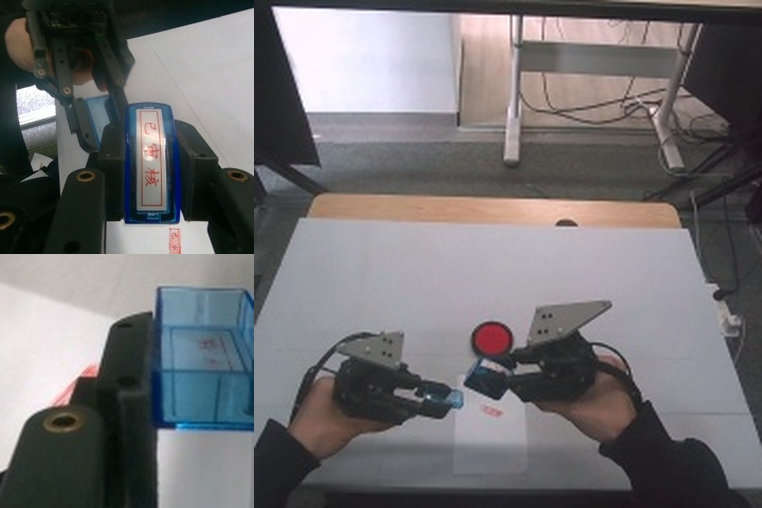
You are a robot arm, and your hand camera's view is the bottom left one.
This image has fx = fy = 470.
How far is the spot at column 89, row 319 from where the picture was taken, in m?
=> Approximately 0.253 metres.
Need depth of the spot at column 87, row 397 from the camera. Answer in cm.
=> The depth is 9.4 centimetres.
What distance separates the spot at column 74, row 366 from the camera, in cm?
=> Its depth is about 23.4 centimetres.
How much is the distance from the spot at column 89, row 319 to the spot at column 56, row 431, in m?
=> roughly 0.181 metres
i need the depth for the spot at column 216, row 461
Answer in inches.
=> The depth is 8.6 inches.
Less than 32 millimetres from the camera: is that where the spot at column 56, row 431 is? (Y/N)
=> N
